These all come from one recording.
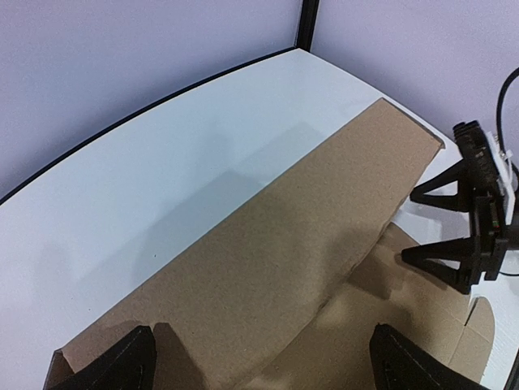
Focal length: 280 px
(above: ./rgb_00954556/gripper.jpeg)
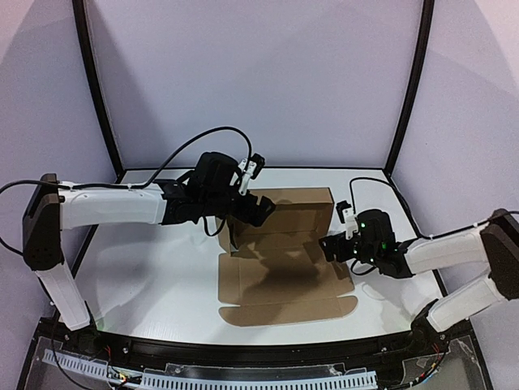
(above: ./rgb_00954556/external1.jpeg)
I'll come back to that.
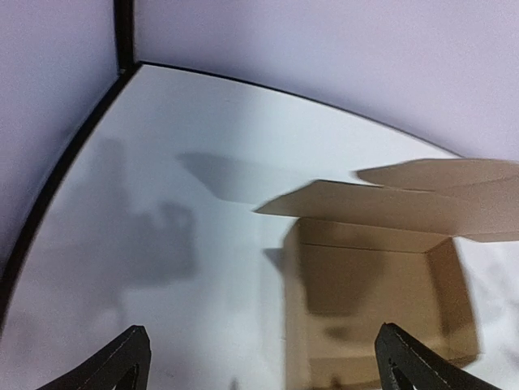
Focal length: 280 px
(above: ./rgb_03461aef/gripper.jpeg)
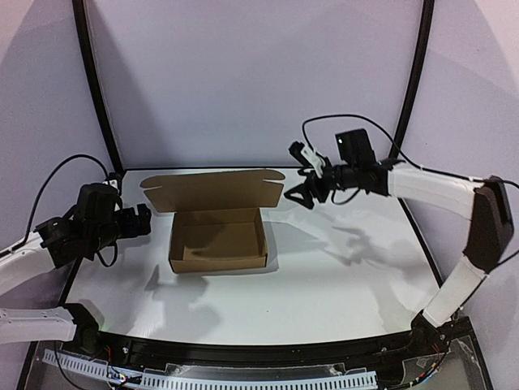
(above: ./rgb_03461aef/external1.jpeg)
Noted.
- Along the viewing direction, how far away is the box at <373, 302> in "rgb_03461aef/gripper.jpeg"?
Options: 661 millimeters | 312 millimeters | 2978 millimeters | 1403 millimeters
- 312 millimeters
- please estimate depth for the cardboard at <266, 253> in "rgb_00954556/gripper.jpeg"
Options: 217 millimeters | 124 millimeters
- 124 millimeters
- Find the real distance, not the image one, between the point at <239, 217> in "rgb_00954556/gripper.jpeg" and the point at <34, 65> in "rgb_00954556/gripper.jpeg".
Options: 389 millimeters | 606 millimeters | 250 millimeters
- 389 millimeters
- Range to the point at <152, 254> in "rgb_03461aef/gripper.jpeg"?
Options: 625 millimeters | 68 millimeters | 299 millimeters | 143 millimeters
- 299 millimeters
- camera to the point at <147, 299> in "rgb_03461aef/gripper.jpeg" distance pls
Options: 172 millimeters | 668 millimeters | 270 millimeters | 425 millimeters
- 270 millimeters
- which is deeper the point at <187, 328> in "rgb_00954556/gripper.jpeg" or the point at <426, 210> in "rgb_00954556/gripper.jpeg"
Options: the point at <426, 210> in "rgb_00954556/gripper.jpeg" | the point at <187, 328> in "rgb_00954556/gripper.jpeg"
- the point at <426, 210> in "rgb_00954556/gripper.jpeg"
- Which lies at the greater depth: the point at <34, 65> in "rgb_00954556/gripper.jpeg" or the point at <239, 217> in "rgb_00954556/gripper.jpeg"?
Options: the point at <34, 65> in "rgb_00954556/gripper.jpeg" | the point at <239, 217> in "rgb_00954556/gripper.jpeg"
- the point at <34, 65> in "rgb_00954556/gripper.jpeg"
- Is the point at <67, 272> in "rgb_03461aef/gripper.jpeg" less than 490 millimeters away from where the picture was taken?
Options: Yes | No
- Yes
